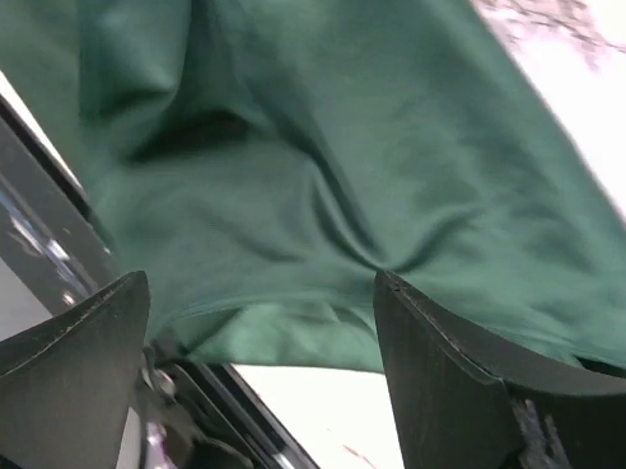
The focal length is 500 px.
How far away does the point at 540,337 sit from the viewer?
0.240m

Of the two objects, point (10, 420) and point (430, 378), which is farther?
point (430, 378)

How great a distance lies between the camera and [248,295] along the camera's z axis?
0.296m

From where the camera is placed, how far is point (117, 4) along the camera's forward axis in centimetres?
22.6

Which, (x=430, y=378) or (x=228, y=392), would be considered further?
(x=228, y=392)

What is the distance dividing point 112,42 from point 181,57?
0.039 m

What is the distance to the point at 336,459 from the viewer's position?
0.365 metres

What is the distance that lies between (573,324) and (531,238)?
0.159ft

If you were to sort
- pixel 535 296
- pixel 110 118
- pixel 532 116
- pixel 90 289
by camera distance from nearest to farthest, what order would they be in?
pixel 532 116
pixel 535 296
pixel 110 118
pixel 90 289

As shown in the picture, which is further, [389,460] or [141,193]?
[389,460]

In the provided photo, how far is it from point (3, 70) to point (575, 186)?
0.311 metres

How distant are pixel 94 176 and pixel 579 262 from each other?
259mm

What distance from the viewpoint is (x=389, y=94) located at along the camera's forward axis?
20.6 cm

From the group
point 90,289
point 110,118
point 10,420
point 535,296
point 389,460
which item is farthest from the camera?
point 90,289

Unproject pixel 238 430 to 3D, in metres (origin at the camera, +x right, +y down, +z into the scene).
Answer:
(-0.058, 0.152, 0.389)

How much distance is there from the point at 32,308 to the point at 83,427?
381mm

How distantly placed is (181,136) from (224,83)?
0.145 feet

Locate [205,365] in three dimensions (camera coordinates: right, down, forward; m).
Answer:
(-0.079, 0.096, 0.365)

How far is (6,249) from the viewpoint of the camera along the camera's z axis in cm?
38.8

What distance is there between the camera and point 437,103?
201 mm

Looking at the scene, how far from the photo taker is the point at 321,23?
7.86 inches

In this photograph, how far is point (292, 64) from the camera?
21.4 cm

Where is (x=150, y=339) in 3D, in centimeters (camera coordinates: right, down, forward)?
(-12.2, 7.9, 37.0)
